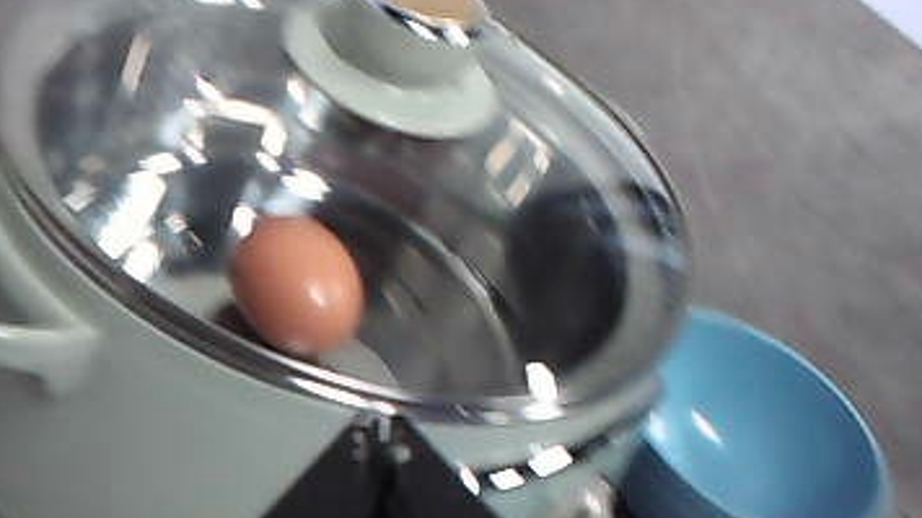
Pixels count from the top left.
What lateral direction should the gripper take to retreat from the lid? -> right
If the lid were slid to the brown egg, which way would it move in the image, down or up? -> down
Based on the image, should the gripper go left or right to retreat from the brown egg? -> right
